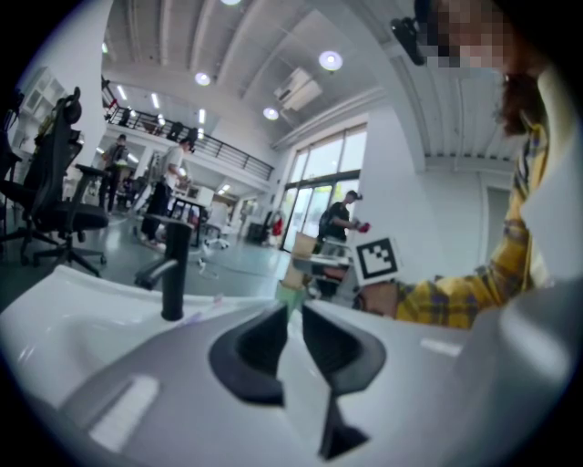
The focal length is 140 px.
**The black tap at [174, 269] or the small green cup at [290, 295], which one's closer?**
The black tap, it seems.

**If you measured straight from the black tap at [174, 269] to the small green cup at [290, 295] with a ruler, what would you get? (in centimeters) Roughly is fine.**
roughly 23 centimeters

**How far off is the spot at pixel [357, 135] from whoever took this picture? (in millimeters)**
Approximately 3303 millimeters.

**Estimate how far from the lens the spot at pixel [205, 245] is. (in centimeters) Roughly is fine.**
Its depth is about 241 centimeters.

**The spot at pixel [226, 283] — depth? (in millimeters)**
Approximately 1347 millimeters.

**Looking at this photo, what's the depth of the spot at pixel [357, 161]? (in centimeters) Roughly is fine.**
It's about 316 centimeters away.

